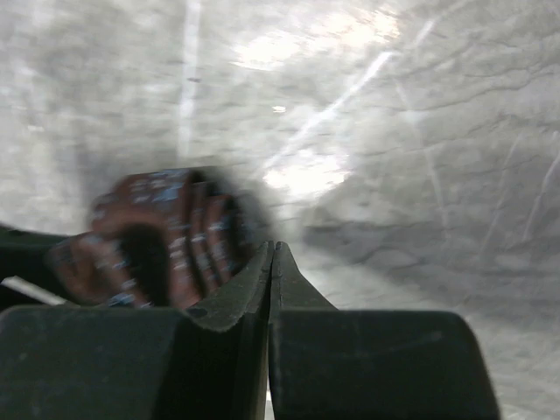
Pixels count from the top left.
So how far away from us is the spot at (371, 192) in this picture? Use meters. 0.132 m
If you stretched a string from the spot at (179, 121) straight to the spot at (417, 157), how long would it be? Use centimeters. 11.2 cm
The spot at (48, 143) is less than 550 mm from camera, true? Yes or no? yes
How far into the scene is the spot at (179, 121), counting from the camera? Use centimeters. 16.8 cm
